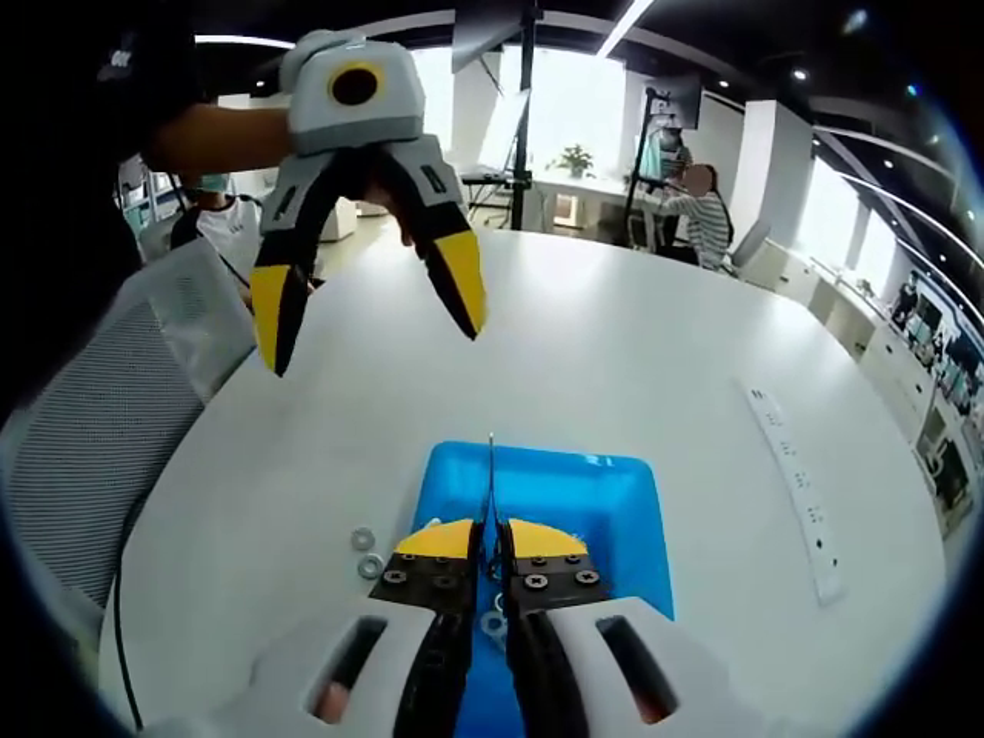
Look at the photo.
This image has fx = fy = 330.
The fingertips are 0.063 metres off the work surface.
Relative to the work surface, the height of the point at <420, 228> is 0.152 metres.
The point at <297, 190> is 0.177 metres above the work surface.
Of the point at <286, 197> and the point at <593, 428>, the point at <286, 197> is higher.
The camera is 0.191 metres above the work surface.
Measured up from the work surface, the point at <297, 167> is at 0.190 metres.
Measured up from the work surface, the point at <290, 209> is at 0.169 metres.
